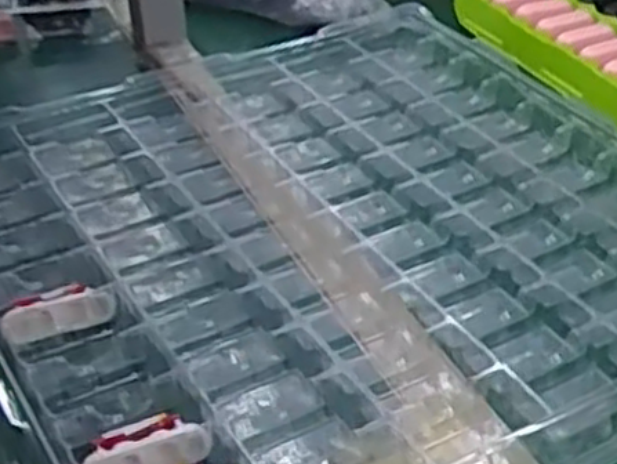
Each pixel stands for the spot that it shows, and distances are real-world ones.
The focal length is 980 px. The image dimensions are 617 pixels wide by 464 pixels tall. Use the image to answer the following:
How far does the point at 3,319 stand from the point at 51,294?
0.118 feet

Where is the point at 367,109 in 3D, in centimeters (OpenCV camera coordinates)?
(4.7, -9.6, 77.8)

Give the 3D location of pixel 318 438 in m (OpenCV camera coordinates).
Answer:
(0.005, 0.108, 0.510)

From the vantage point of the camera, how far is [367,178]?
0.700 meters

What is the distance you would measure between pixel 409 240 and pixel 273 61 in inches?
9.41

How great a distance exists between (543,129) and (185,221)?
29.0 cm

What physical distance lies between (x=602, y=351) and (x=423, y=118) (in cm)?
27.7

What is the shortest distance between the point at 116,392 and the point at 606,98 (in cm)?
46.5

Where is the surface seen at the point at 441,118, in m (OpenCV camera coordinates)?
(0.102, -0.088, 0.756)

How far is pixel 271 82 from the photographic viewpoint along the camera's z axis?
796 millimetres

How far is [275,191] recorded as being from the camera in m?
0.671

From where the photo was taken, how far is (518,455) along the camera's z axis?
0.487 metres

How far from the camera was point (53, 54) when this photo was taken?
2.977 ft

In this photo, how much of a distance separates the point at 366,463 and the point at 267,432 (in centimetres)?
5.6

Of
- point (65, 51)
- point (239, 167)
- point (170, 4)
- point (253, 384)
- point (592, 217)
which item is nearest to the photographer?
point (253, 384)

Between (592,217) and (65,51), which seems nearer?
(592,217)

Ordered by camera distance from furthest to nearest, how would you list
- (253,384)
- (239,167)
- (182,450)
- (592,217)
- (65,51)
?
(65,51) → (239,167) → (592,217) → (253,384) → (182,450)

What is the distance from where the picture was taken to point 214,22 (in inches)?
39.14

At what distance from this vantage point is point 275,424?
512mm

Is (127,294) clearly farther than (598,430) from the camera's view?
Yes

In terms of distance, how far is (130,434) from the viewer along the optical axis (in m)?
0.493

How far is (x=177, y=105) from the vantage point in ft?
2.626

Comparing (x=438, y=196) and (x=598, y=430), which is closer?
(x=598, y=430)
